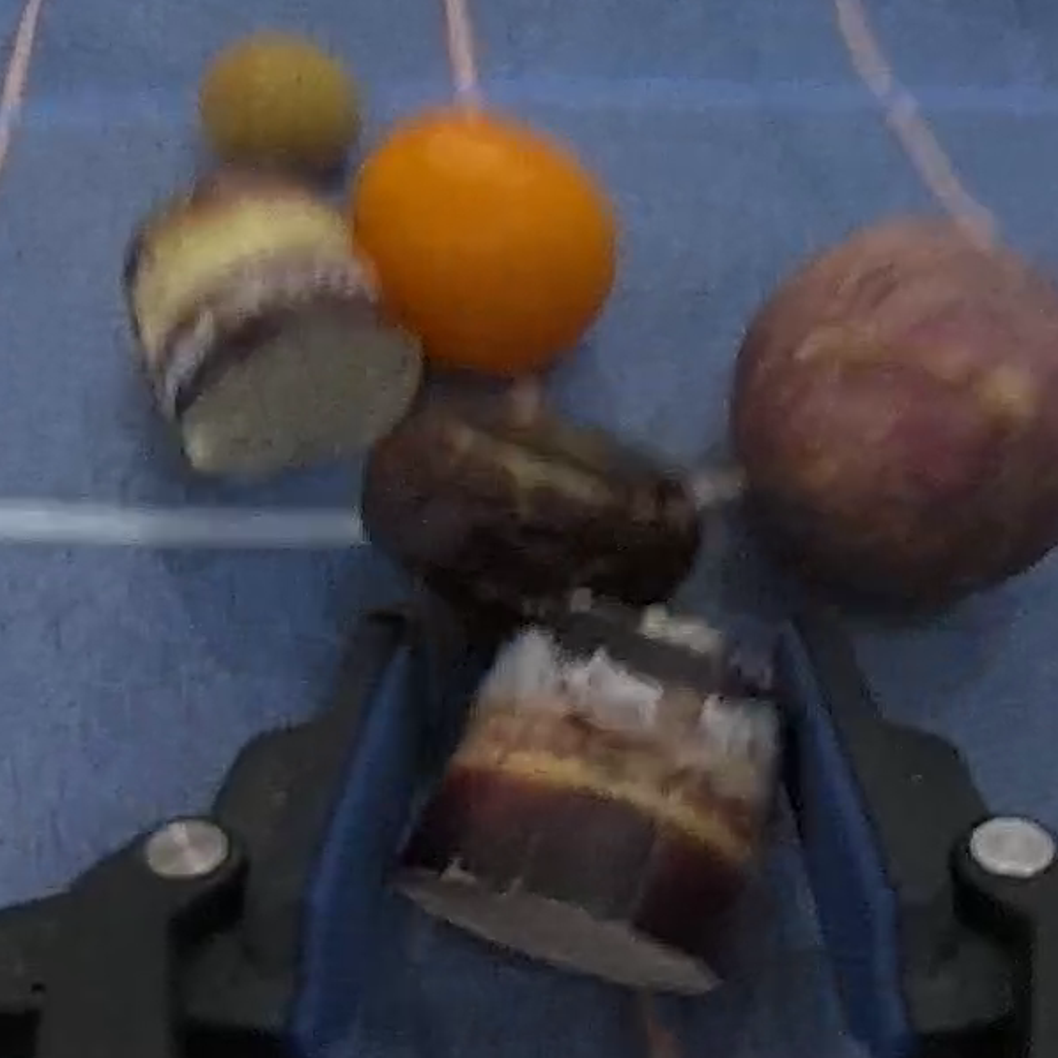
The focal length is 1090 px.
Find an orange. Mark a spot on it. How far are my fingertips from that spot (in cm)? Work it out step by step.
Where the fingertips would meet: pixel (586, 654), depth ≈ 13.1 cm
Orange: pixel (487, 236), depth ≈ 14.0 cm
Forward = object depth - fingertip depth = 14.0 - 13.1 = 0.9 cm
Right of the fingertips ≈ -1.3 cm
Down from the fingertips ≈ -5.2 cm
Distance = √(forward² + right² + down²) = √(0.9² + (-1.3)² + (-5.2)²) = 5.4 cm
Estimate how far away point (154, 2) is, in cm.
20.0
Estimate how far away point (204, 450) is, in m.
0.126
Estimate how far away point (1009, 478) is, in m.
0.111
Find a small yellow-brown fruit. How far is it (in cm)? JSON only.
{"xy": [280, 99], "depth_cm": 16.7}
